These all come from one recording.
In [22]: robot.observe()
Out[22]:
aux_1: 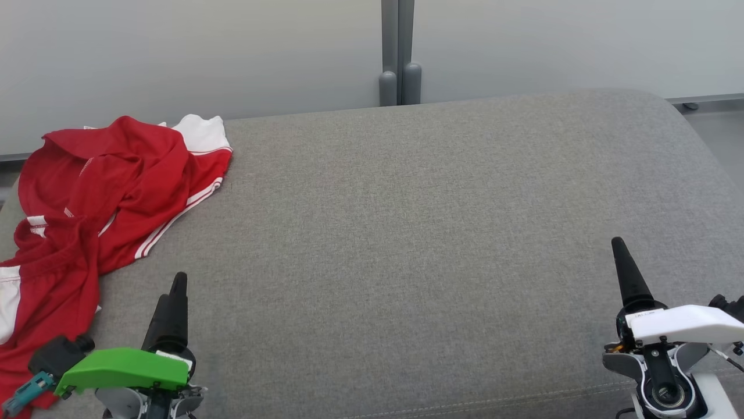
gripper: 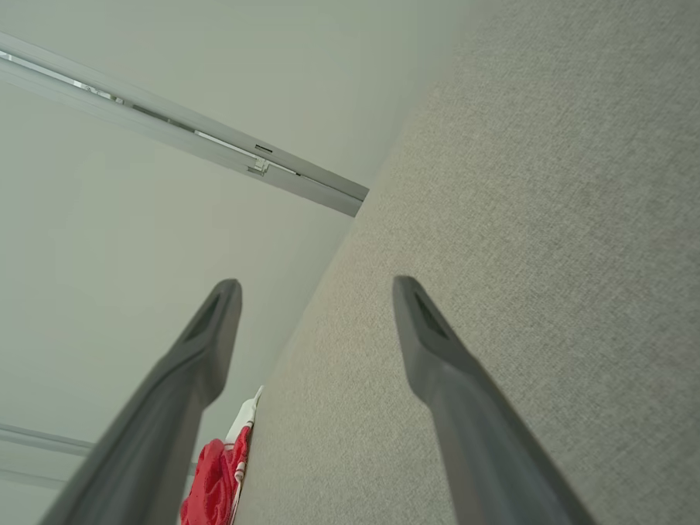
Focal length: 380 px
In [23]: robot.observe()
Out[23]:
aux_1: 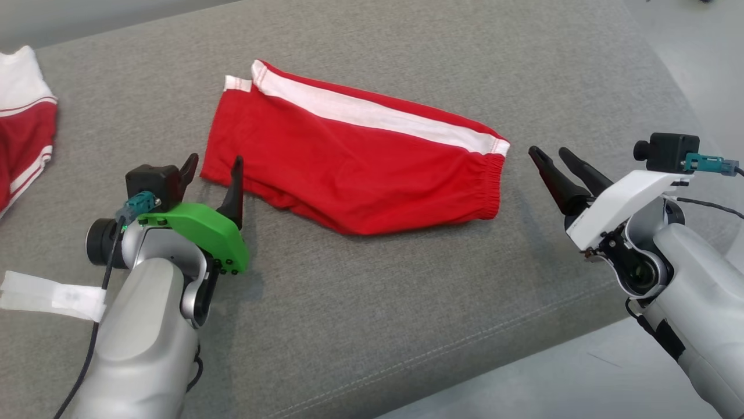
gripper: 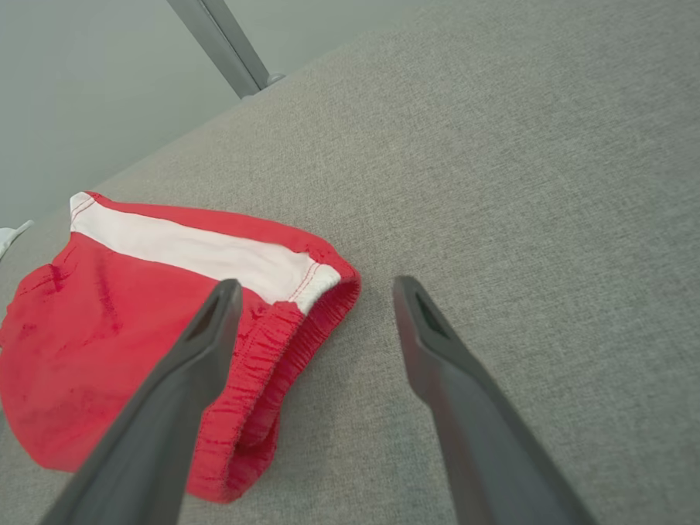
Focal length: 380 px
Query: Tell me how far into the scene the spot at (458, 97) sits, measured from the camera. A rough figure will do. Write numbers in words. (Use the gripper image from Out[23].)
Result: twenty-four centimetres
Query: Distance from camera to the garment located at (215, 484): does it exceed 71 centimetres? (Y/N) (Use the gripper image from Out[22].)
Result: N
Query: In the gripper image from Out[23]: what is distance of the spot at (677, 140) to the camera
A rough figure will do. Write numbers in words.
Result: seventeen centimetres
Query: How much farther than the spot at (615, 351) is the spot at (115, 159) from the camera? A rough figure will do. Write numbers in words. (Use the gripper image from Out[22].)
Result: fifty centimetres
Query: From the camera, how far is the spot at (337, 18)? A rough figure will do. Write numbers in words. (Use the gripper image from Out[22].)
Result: sixty-three centimetres
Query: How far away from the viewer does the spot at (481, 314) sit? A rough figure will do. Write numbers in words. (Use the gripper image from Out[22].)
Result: twenty-three centimetres
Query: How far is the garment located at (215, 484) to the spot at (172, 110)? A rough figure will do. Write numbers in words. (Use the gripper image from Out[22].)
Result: sixty-one centimetres
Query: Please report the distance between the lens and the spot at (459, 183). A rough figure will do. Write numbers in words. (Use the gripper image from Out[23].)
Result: twenty centimetres
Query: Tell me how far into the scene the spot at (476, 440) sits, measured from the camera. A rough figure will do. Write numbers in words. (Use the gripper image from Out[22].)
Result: seven centimetres
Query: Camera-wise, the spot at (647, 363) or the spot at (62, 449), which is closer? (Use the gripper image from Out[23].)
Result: the spot at (647, 363)
